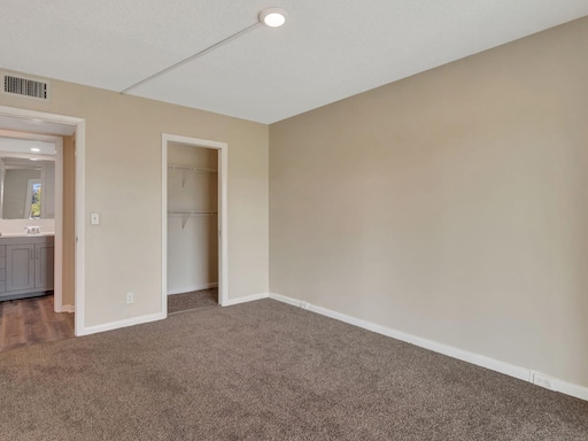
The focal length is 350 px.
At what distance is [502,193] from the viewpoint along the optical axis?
9.04 feet

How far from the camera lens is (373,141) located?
12.1 feet

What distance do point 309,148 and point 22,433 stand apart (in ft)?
12.1

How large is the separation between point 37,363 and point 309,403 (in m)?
2.26

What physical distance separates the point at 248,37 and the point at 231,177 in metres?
2.30

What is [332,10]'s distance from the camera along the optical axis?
2215 mm

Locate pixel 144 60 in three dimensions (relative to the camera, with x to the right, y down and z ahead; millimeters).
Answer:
(-1256, -1341, 2899)

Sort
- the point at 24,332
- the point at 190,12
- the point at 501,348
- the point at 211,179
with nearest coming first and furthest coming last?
the point at 190,12 → the point at 501,348 → the point at 24,332 → the point at 211,179

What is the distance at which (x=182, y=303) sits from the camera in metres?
4.70

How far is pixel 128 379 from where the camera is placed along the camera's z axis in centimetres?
256

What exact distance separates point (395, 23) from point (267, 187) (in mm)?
2991

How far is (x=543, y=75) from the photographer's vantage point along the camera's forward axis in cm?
255

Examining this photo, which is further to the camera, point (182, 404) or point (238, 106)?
point (238, 106)

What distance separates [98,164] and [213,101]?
141cm

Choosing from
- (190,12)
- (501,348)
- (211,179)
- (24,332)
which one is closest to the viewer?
(190,12)

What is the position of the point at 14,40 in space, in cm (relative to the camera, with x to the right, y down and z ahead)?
(-208, -134, 255)

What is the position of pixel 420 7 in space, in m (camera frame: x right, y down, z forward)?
(0.78, -1.32, 2.19)

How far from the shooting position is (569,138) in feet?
7.99

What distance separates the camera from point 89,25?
2.34 meters

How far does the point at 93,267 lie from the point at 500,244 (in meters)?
3.73

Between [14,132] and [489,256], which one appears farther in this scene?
[14,132]

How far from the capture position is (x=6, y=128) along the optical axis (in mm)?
3908

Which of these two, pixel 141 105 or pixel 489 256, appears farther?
pixel 141 105
